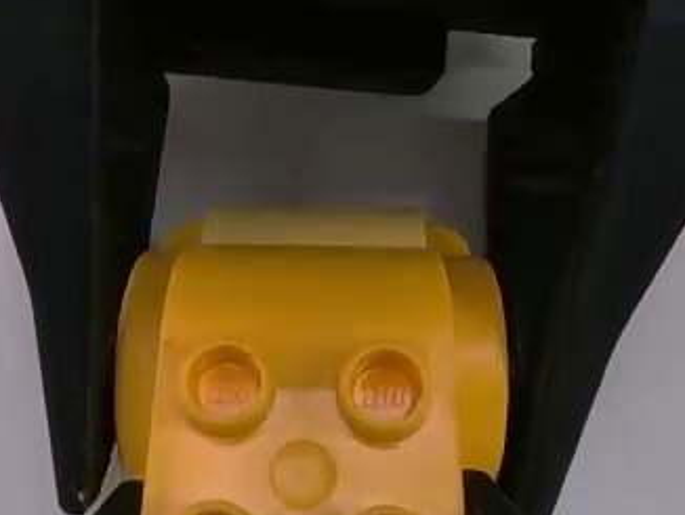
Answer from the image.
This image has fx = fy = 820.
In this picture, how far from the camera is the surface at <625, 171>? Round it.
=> Estimated at 10 cm.
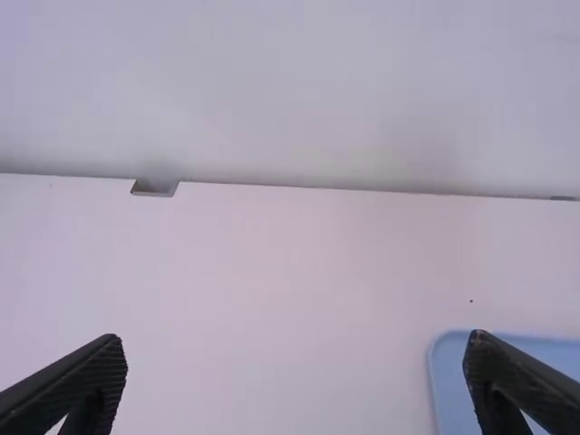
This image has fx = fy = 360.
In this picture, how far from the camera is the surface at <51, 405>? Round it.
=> Estimated at 7 cm.
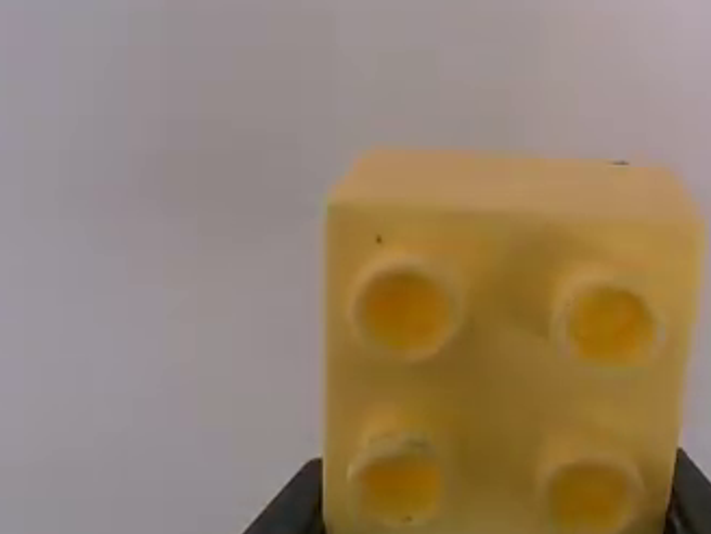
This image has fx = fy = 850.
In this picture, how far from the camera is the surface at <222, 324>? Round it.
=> Estimated at 16 cm.
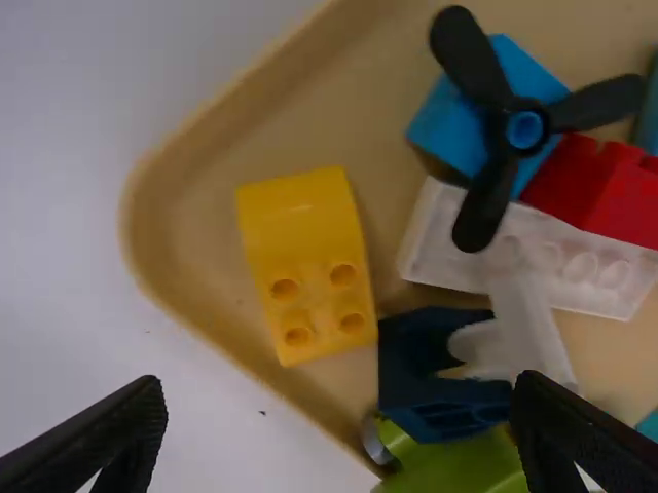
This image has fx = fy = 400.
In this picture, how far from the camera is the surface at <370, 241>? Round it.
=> Estimated at 13 cm.
